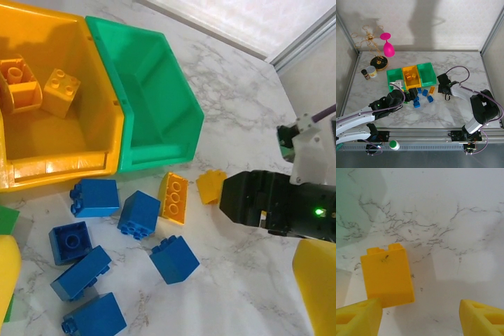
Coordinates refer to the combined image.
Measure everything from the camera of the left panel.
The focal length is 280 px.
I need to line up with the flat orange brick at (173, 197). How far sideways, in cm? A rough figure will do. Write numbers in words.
right: two centimetres
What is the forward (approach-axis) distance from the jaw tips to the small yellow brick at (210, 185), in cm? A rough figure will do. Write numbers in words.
twenty-five centimetres
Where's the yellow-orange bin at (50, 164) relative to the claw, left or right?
left
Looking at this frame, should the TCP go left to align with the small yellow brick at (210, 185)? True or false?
false
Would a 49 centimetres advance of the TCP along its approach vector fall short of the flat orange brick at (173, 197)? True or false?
false
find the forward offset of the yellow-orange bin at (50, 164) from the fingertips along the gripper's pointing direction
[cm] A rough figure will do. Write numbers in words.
fifteen centimetres
